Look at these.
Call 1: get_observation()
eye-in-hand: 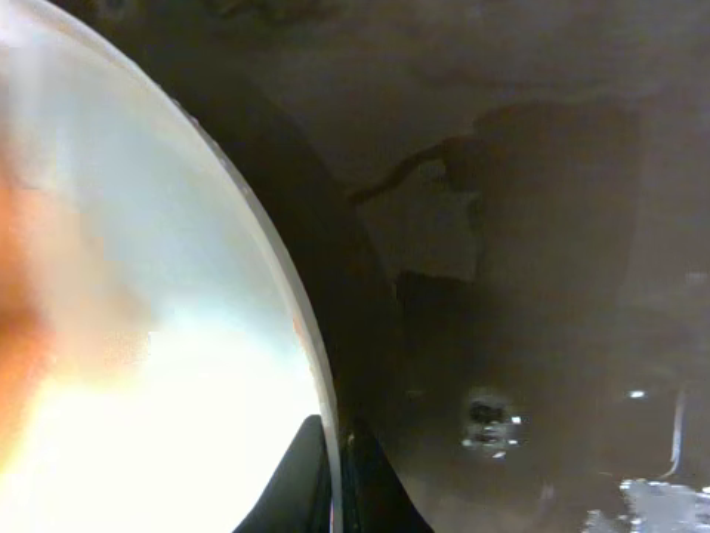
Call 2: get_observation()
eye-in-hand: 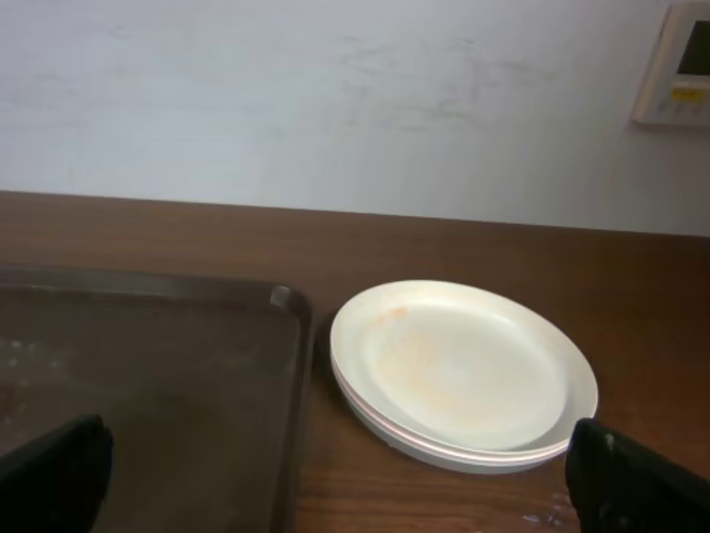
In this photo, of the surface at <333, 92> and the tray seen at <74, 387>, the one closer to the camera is the tray seen at <74, 387>.
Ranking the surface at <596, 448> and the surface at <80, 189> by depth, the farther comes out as the surface at <80, 189>.
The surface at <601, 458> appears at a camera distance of three inches.
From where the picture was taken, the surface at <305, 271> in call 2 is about nineteen inches away.
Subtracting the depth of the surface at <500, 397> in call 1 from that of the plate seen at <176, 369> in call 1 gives one inch.
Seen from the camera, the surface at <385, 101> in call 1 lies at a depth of three inches.
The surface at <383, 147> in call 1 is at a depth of four inches.
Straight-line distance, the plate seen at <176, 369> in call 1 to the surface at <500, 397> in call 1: three inches.
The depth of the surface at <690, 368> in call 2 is sixteen inches.
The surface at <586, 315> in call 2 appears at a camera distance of eighteen inches.
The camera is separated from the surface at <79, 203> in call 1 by four inches.
